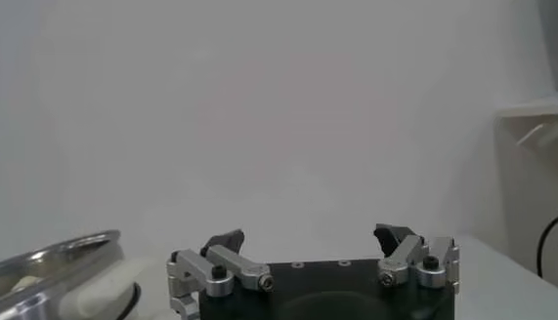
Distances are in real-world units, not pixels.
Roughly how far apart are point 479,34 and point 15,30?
2.881 ft

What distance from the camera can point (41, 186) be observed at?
64.3 centimetres

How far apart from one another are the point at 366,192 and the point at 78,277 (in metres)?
0.470

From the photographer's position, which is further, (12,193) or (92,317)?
(12,193)

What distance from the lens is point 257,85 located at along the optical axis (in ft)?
1.964

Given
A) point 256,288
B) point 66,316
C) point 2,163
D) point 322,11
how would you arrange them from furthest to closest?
1. point 2,163
2. point 322,11
3. point 66,316
4. point 256,288

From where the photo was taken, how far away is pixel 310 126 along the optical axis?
0.600 metres

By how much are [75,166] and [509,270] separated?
0.766 m

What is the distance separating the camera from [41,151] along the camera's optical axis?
64.0cm

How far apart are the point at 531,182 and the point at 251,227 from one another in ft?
1.774

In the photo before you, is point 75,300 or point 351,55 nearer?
point 75,300

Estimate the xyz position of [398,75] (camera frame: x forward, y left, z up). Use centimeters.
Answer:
(57.8, -21.8, 15.4)

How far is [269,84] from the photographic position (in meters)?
0.597

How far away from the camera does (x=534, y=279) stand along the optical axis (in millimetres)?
411

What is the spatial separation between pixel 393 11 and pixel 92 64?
571 millimetres

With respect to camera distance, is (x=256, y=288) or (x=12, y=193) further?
(x=12, y=193)

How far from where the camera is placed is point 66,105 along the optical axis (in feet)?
2.072

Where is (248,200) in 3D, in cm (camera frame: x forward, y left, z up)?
(62.4, 5.8, -7.8)

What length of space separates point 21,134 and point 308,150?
55.6cm

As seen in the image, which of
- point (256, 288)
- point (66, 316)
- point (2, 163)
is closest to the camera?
point (256, 288)

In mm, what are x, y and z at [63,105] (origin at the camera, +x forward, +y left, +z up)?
(632, 415, 104)

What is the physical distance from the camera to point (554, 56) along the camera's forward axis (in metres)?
0.558

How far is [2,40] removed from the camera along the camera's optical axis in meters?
0.643
